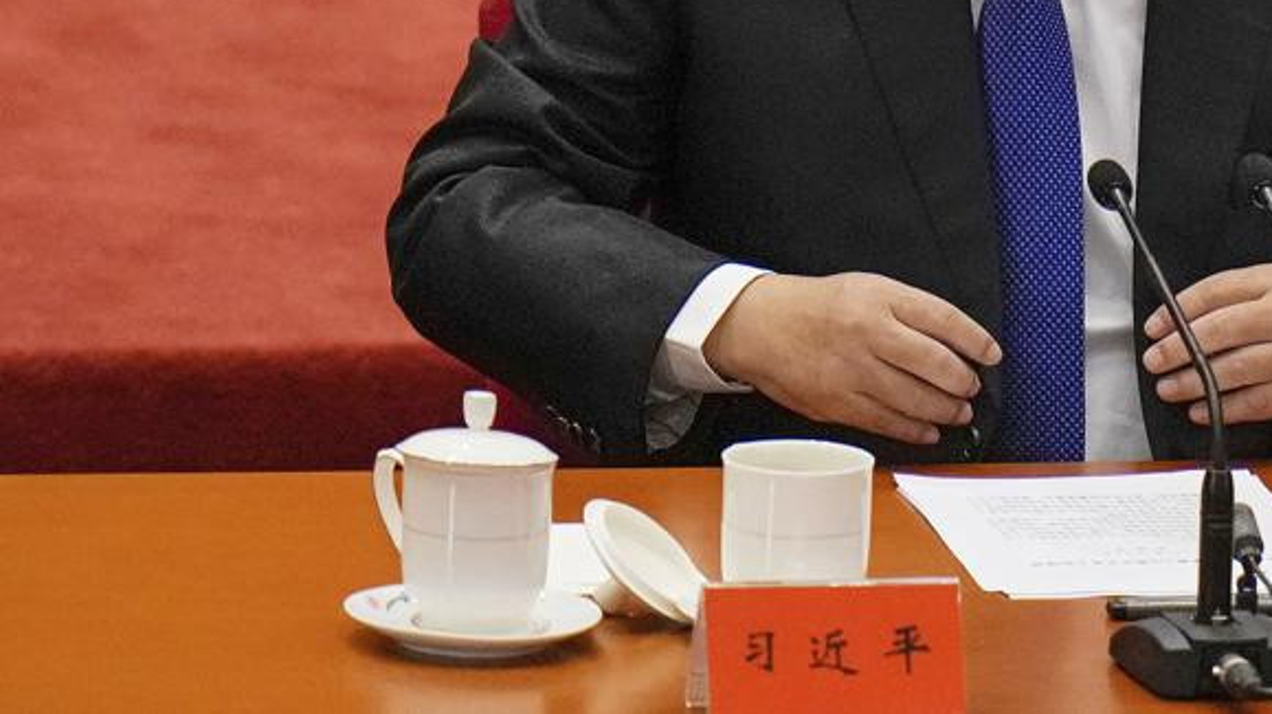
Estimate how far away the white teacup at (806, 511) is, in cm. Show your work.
Edge pixels: (721, 511), (872, 511)
True span ≈ 8.7 cm
Span in pixels = 872 - 721 = 151 px
Focal length ≈ 15490 px
Depth = focal length * true span / span in pixels = 15490 * 8.7 / 151 = 892.5 cm
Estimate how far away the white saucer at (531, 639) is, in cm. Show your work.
Edge pixels: (342, 610), (603, 618)
True span ≈ 14.9 cm
Span in pixels = sqrt((603 - 342)^2 + (618 - 610)^2) = 261 px
Depth = focal length * true span / span in pixels = 15490 * 14.9 / 261 = 884.3 cm
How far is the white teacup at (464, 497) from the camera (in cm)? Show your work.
Edge pixels: (467, 390), (467, 632)
True span ≈ 13.8 cm
Span in pixels = 632 - 390 = 242 px
Depth = focal length * true span / span in pixels = 15490 * 13.8 / 242 = 883.3 cm
